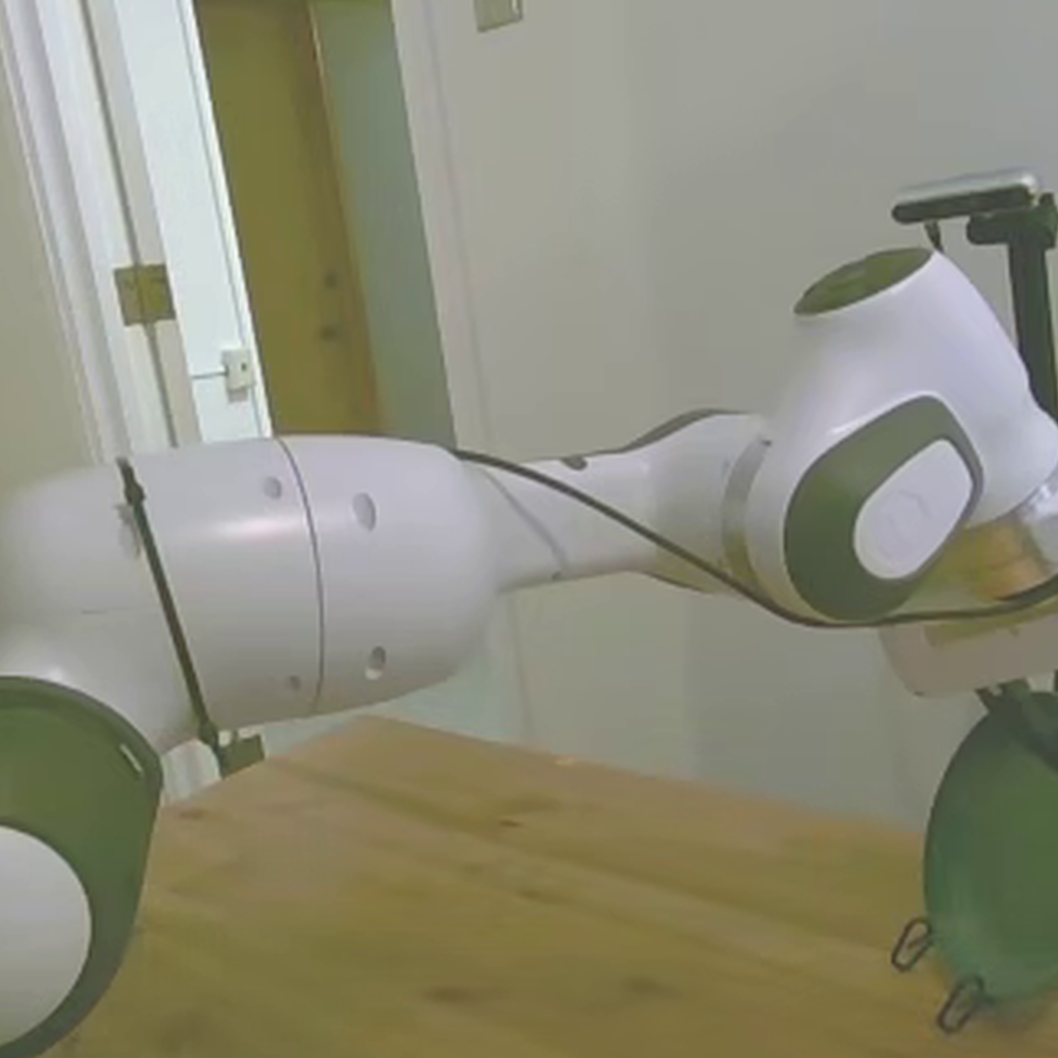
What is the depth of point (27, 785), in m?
0.380
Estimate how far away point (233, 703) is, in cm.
46.1
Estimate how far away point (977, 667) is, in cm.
71.7
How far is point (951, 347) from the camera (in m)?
0.584
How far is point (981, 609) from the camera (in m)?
0.693
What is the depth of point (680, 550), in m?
0.646
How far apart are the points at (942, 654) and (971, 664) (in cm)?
1.7
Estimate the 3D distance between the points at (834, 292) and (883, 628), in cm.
21.5
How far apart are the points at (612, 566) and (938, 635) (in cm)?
19.6
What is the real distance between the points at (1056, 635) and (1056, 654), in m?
0.014
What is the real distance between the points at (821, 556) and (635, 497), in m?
0.123
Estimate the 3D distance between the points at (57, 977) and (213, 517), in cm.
15.5
